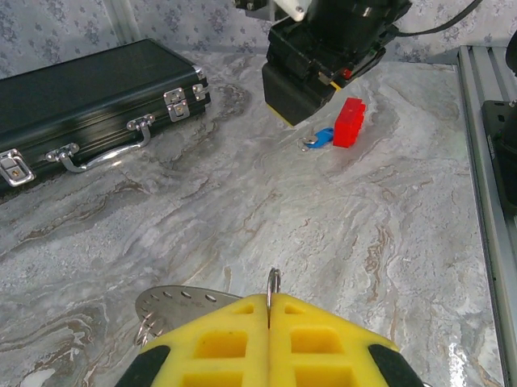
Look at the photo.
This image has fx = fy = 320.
Operator: how much to nudge the hand left or right for the black latched case at (73, 114)
(1) 21.8 cm right
(2) 21.8 cm left
Robot: (2) 21.8 cm left
Operator: Forward distance along the approach axis, fingertips to the black latched case at (73, 114)?
(1) 28.6 cm
(2) 61.1 cm
Robot: (1) 28.6 cm
